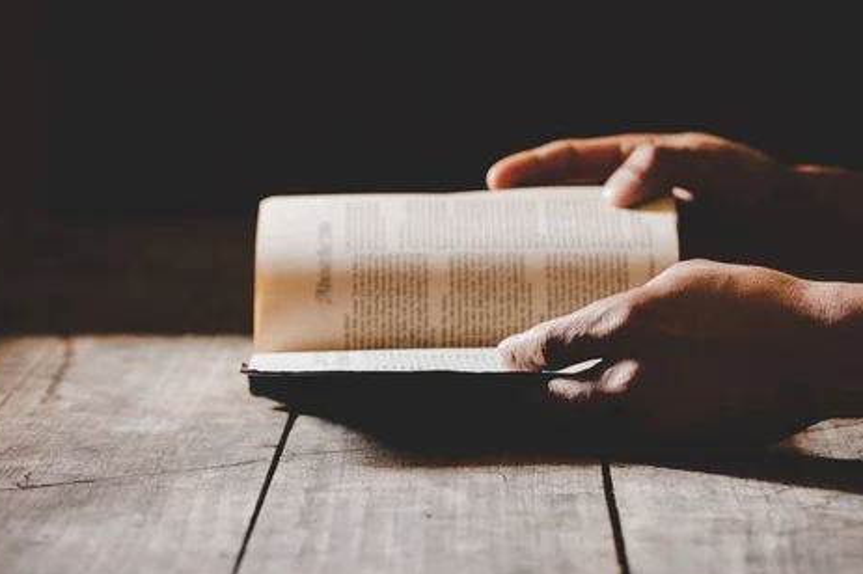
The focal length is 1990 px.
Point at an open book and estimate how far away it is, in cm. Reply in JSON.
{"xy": [438, 273], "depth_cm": 95.8}
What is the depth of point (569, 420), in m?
0.90
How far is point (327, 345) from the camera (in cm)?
95.1
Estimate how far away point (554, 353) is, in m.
0.89
